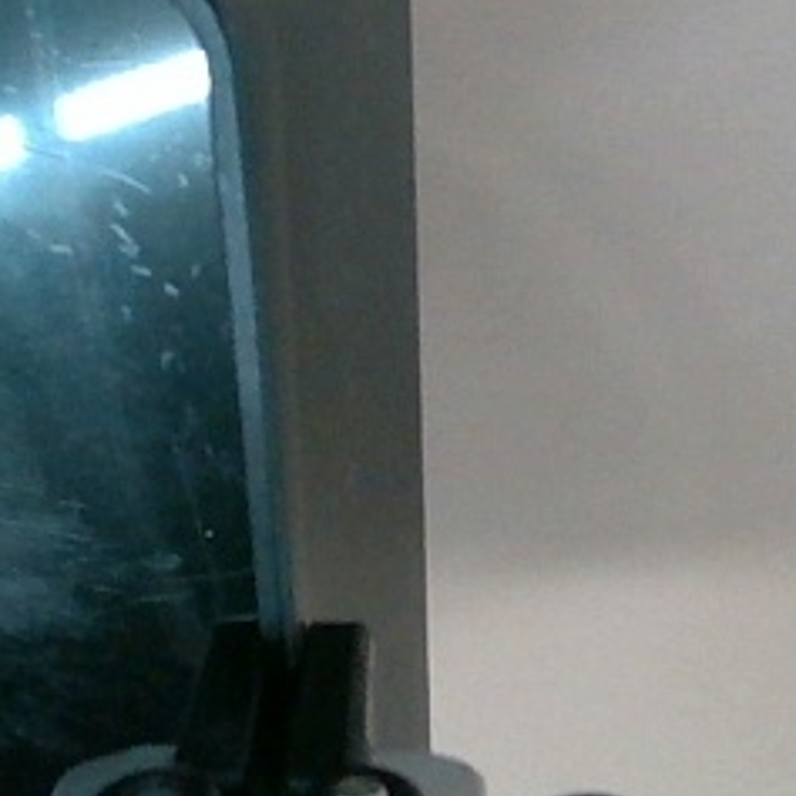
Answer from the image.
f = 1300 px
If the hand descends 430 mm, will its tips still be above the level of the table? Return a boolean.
False.
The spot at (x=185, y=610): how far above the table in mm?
109 mm.
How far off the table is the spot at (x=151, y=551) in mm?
105 mm.
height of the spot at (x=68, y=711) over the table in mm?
108 mm.
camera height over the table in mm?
335 mm.
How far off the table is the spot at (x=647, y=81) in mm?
0 mm.
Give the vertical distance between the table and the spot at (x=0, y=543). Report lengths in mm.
100 mm.
